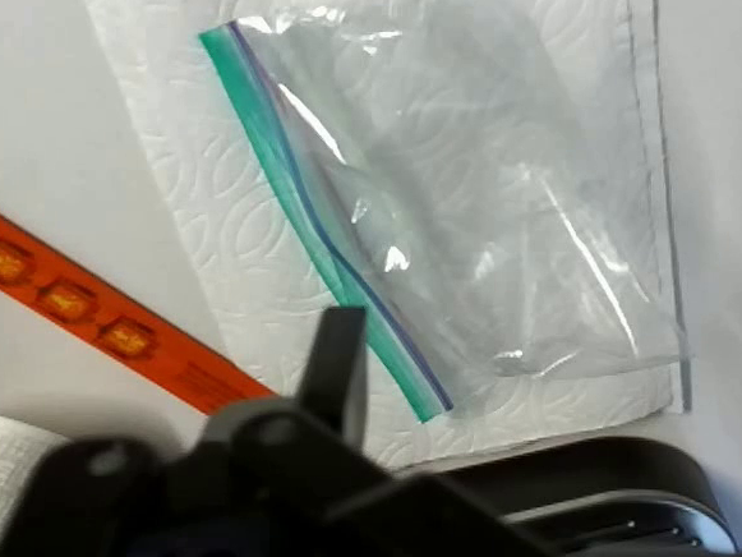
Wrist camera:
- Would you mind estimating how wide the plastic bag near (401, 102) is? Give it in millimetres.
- 110 millimetres
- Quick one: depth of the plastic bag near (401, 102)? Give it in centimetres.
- 33.4 centimetres
